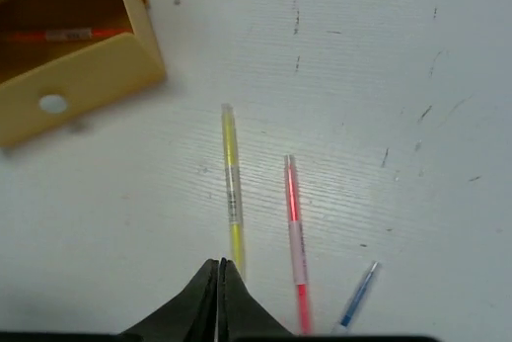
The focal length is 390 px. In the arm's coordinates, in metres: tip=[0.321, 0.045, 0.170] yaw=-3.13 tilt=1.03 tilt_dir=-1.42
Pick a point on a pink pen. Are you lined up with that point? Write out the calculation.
Pink pen: pixel (296, 234)
Spot straight below the gripper: (270, 273)
Error right in the picture ~ 0.020 m
Error up in the picture ~ 0.030 m
Picture right, in the arm's axes = (cos(yaw), sin(yaw)) = (cos(-3.13), sin(-3.13)) = (-1.000, -0.012)
Picture up, in the arm's axes = (-sin(yaw), cos(yaw)) = (0.012, -1.000)
Move = error right * picture right + error up * picture up = 0.020 * (-1.000, -0.012) + 0.030 * (0.012, -1.000) = (-0.020, -0.030) m
Target = tip + move = (0.321, 0.045) + (-0.020, -0.030) = (0.301, 0.015) m
Length of the move = sqrt((-0.020)**2 + (-0.030)**2) = 0.036 m
Lined up (within 0.02 m)? 0.036 >= 0.02, so no
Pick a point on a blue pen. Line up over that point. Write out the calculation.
Blue pen: pixel (352, 306)
Spot straight below the gripper: (270, 273)
Error right in the picture ~ 0.061 m
Error up in the picture ~ -0.025 m
Picture right, in the arm's axes = (cos(yaw), sin(yaw)) = (cos(-3.13), sin(-3.13)) = (-1.000, -0.012)
Picture up, in the arm's axes = (-sin(yaw), cos(yaw)) = (0.012, -1.000)
Move = error right * picture right + error up * picture up = 0.061 * (-1.000, -0.012) + (-0.025) * (0.012, -1.000) = (-0.061, 0.024) m
Target = tip + move = (0.321, 0.045) + (-0.061, 0.024) = (0.260, 0.069) m
Length of the move = sqrt((-0.061)**2 + 0.024**2) = 0.066 m
Already lined up (within 0.02 m)? 0.066 >= 0.02, so no
